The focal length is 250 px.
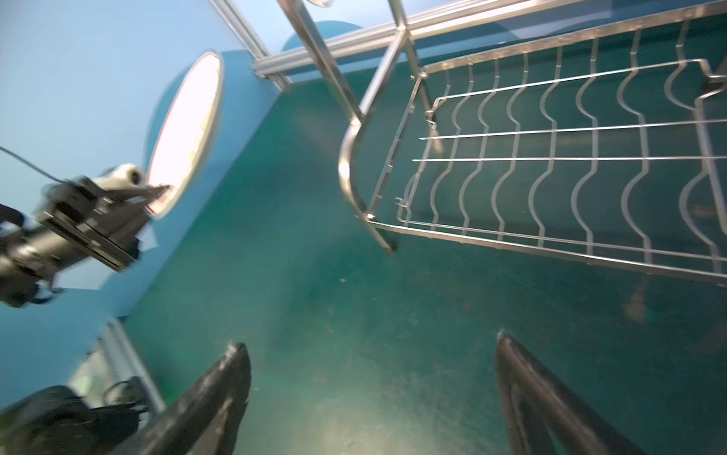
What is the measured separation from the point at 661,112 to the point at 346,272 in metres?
0.406

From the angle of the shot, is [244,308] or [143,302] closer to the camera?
[244,308]

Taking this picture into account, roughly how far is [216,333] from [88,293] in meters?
0.372

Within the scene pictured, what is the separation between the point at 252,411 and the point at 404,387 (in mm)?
205

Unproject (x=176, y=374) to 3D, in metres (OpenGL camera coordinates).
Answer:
(-0.308, -0.253, -0.416)

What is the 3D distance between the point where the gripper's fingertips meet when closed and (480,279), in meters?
0.228

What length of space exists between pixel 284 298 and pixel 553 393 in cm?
37.5

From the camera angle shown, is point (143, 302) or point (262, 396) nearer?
point (262, 396)

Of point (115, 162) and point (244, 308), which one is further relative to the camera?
point (115, 162)

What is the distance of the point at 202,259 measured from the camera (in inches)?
21.21

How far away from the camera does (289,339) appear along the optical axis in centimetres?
35.0

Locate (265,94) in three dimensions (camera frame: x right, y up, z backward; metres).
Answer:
(-0.301, 0.325, -0.775)

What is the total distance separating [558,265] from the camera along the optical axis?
0.839ft

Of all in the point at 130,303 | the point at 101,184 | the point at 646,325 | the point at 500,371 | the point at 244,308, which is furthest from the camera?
the point at 130,303

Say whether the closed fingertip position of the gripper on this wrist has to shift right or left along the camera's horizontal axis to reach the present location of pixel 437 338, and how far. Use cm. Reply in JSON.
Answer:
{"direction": "right", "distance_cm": 7.8}

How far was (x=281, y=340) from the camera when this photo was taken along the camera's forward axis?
0.356 meters

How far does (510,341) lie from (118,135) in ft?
2.513

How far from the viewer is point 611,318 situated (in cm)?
22.1

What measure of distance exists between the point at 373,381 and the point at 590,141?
14.08 inches

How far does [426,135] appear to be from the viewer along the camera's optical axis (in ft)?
1.391

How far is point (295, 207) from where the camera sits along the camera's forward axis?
1.588ft

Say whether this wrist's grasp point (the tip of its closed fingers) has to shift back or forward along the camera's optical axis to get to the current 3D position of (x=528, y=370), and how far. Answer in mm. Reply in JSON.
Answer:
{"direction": "back", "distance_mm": 17}

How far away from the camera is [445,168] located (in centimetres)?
37.4

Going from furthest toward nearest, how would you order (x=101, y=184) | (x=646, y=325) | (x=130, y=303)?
(x=130, y=303) → (x=101, y=184) → (x=646, y=325)

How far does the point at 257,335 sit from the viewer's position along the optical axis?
37.9 centimetres

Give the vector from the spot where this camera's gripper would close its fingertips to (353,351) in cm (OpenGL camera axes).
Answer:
(-1.3, -10.9, -21.1)

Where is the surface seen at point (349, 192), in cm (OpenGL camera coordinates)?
(-1.6, 1.7, -26.3)
